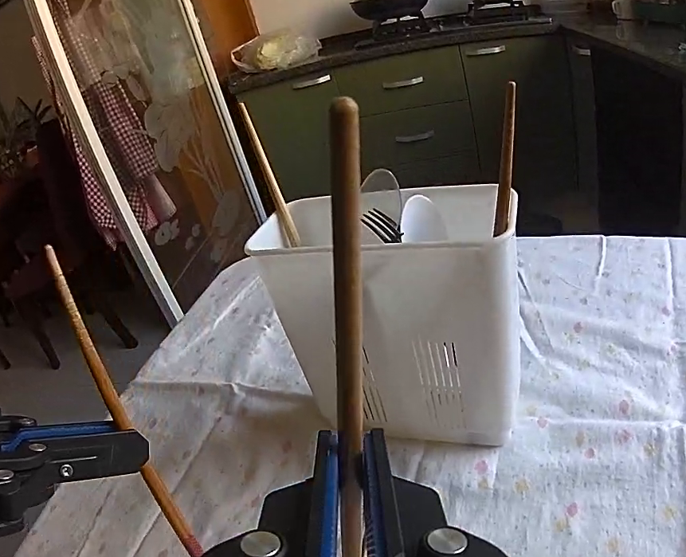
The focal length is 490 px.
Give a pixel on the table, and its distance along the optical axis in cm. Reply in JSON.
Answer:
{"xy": [626, 443], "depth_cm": 26.2}

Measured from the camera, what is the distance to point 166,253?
1.32 m

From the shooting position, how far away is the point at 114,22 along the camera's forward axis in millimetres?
1154

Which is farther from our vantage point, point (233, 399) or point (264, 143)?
point (264, 143)

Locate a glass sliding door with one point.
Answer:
(92, 84)

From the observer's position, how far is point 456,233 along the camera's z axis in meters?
0.27

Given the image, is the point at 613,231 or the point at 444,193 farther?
the point at 613,231

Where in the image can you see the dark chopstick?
(346, 250)

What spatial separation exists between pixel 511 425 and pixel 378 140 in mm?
1701

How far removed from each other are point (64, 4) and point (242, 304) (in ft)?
3.36

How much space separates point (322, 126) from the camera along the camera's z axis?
73.02 inches

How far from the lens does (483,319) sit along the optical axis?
23.7 cm

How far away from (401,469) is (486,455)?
0.184ft

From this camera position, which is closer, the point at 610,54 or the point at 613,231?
the point at 610,54

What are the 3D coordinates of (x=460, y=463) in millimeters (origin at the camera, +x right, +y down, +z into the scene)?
(76, 116, 291)

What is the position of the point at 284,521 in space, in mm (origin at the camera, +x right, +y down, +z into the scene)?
(-12, 47, 88)

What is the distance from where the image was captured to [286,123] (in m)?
1.86

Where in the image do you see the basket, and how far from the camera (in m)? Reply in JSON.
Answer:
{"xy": [451, 299], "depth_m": 0.236}

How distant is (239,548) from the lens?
0.07 metres

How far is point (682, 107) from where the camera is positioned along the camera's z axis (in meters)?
0.79

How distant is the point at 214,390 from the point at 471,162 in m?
1.67
